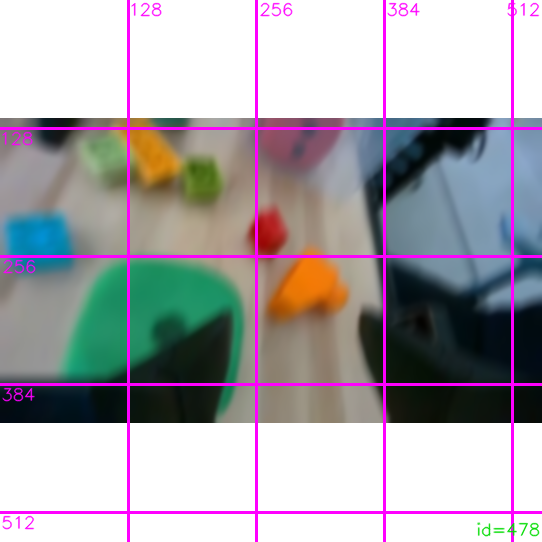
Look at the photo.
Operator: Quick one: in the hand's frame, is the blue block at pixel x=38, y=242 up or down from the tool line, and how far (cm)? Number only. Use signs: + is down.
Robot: -1.3
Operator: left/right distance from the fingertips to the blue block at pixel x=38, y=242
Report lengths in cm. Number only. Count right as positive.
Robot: -16.6
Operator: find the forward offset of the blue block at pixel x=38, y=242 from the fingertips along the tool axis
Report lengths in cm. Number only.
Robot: 7.9
